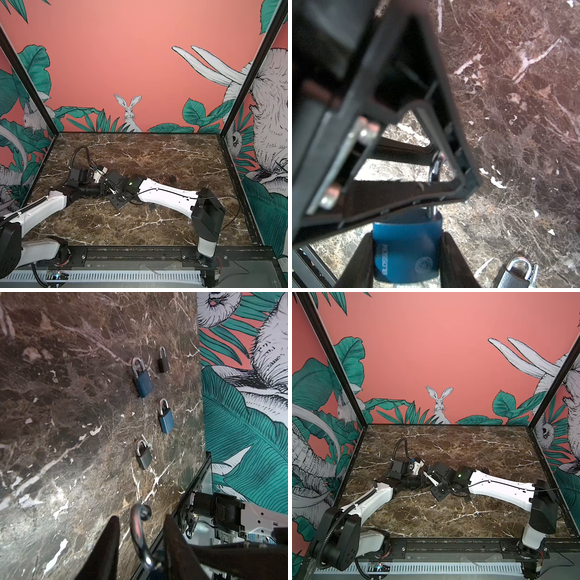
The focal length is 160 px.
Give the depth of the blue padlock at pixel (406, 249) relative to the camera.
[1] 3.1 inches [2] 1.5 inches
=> [1]
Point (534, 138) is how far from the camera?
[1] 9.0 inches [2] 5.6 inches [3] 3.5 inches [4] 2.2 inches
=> [1]
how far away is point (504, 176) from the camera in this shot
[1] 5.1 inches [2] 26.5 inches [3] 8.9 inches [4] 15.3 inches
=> [3]
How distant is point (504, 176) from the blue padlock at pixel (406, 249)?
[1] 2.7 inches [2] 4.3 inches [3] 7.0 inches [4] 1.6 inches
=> [3]
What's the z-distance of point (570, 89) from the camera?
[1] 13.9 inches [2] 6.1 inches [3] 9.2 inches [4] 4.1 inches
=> [3]
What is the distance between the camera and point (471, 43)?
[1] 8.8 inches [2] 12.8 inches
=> [1]
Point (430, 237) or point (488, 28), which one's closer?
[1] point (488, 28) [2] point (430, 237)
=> [2]
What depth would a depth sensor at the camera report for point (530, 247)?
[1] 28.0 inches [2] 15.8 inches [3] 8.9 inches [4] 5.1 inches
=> [3]
